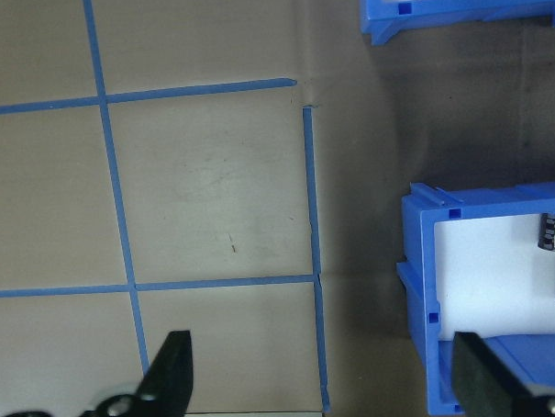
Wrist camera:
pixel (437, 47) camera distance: 0.476 m
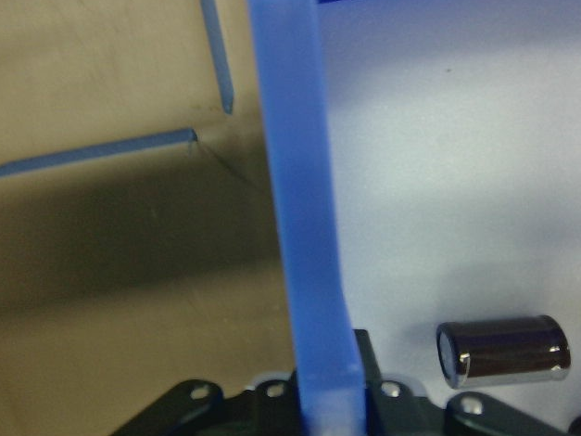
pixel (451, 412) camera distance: 0.101 m
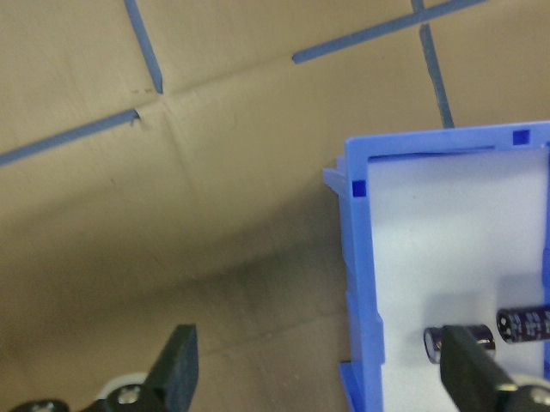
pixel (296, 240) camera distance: 0.388 m
